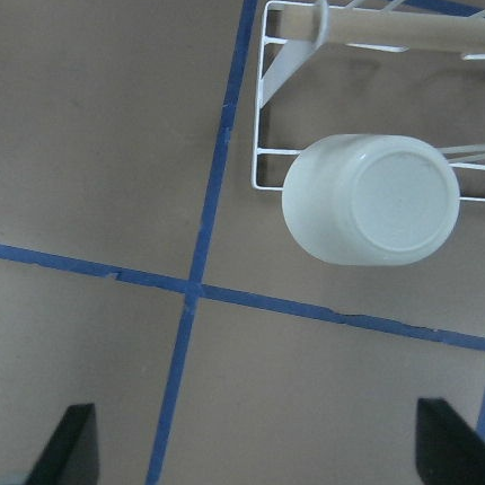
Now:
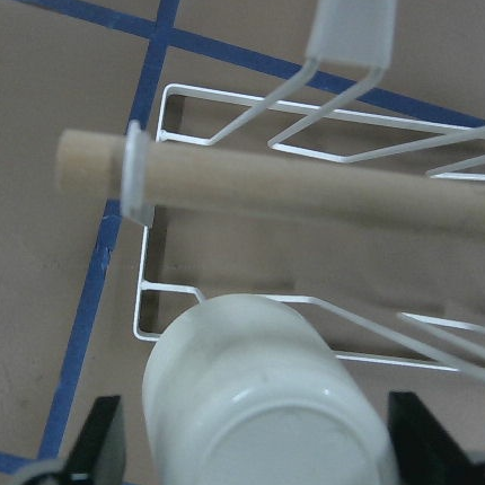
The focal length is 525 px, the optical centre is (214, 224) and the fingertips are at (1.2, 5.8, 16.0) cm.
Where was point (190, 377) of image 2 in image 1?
[335, 160]
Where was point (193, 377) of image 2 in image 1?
[338, 159]
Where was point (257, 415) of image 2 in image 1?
[383, 159]
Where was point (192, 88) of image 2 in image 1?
[287, 3]
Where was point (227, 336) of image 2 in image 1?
[351, 141]
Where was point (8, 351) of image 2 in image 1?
[164, 204]
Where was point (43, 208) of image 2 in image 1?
[180, 100]
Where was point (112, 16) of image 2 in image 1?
out of view
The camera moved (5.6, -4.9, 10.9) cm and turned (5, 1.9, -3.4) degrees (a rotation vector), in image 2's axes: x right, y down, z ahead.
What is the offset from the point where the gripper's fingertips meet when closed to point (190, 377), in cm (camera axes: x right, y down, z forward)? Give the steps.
In image 1: (335, 160)
Lens distortion: small
Without the rotation = (335, 160) rotated by (-5, -1.9, 3.4) degrees = (318, 213)
Shift in y = 213 - 377 = -164 px
Pixels from centre = 213 - 224 = -11 px
Depth = (focal length * move down - pixels from centre * move ahead) / shift = (525 * (-4.9) - (-11) * 10.9) / (-164) = (-2572.5 - (-119.9)) / (-164) = -2452.6 / (-164) = 15.0 cm
Right of the camera = (x - centre x) * depth / focal length = (190 - 214) * 15.0 / 525 = -0.7 cm
Down from the camera = (y - centre y) * depth / focal length = (377 - 224) * 15.0 / 525 = 4.4 cm
From the fingertips = (right, down, depth) - fingertips = (-0.7, 4.4, 15.0) - (1.2, 5.8, 16.0) = (-1.9, -1.4, -1.0) cm
Between the fingers? maybe
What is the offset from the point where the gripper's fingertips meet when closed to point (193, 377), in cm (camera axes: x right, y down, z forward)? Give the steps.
In image 1: (338, 159)
Lens distortion: small
Without the rotation = (338, 159) rotated by (-5, -1.9, 3.4) degrees = (321, 212)
Shift in y = 212 - 377 = -165 px
Pixels from centre = 212 - 224 = -12 px
Depth = (focal length * move down - pixels from centre * move ahead) / shift = (525 * (-4.9) - (-12) * 10.9) / (-165) = (-2572.5 - (-130.8)) / (-165) = -2441.7 / (-165) = 14.8 cm
Right of the camera = (x - centre x) * depth / focal length = (193 - 214) * 14.8 / 525 = -0.6 cm
Down from the camera = (y - centre y) * depth / focal length = (377 - 224) * 14.8 / 525 = 4.3 cm
From the fingertips = (right, down, depth) - fingertips = (-0.6, 4.3, 14.8) - (1.2, 5.8, 16.0) = (-1.8, -1.5, -1.2) cm
Between the fingers? maybe
